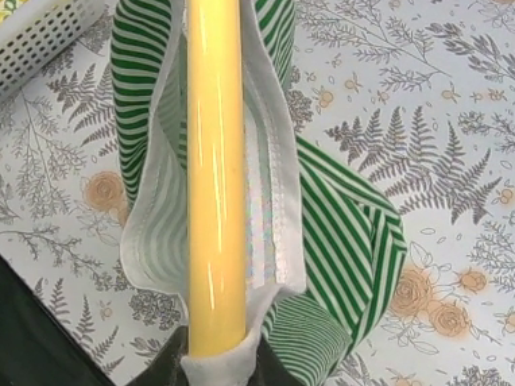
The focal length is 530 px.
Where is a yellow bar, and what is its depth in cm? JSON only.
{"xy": [216, 124], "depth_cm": 10.5}
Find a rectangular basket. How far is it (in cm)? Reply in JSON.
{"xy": [64, 10], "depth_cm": 48.1}
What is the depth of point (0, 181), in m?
0.524
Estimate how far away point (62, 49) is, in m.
0.536
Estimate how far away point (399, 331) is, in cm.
44.4
